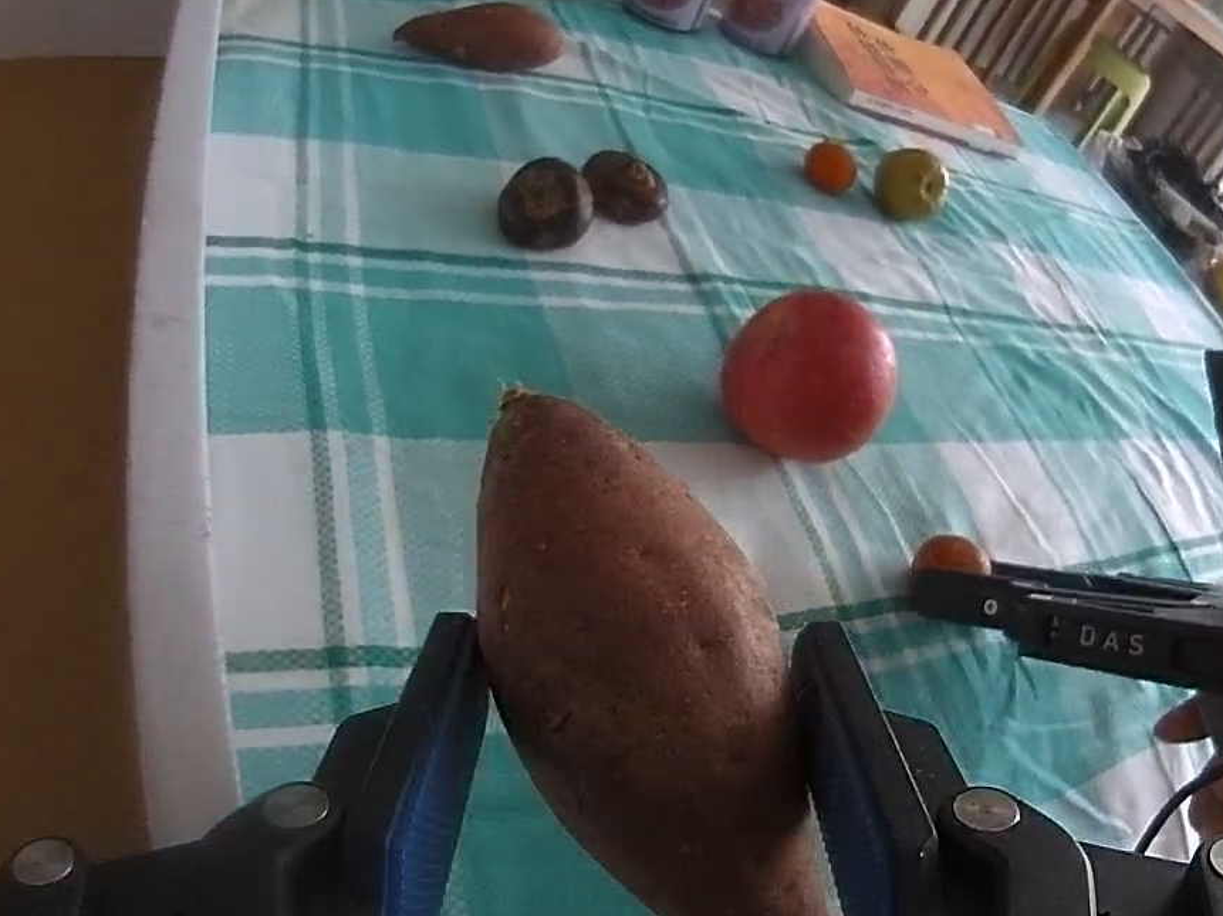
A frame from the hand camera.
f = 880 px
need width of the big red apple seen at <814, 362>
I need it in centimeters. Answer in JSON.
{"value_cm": 6.4}
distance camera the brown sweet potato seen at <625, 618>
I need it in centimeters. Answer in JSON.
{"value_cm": 10.3}
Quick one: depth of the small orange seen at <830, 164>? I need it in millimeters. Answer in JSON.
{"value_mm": 518}
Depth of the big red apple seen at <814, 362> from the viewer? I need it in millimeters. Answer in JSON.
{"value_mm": 315}
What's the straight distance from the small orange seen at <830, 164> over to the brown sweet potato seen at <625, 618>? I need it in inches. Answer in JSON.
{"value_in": 18.5}
